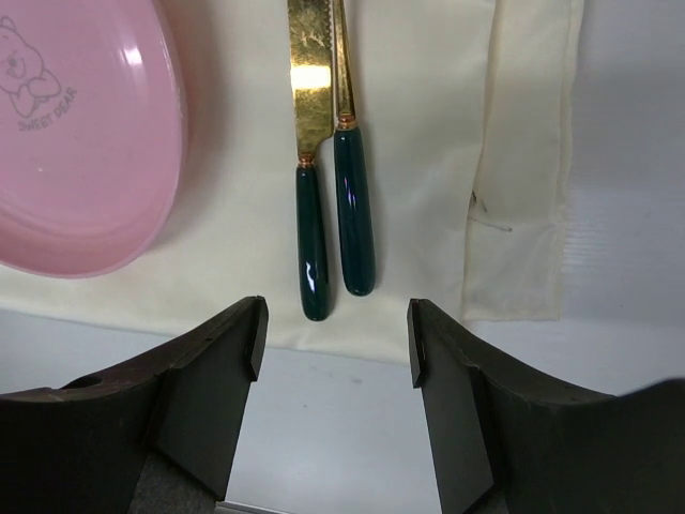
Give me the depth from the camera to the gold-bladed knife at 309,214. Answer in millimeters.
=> Roughly 192 mm from the viewpoint.
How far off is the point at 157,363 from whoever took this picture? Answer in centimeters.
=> Approximately 8.7 cm.
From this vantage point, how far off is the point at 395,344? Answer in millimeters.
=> About 223 mm from the camera.
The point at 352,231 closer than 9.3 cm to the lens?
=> Nope.
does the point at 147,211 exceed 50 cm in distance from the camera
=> Nope.
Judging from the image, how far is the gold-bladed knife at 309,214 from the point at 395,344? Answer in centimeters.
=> Around 8.4 cm, point to point.
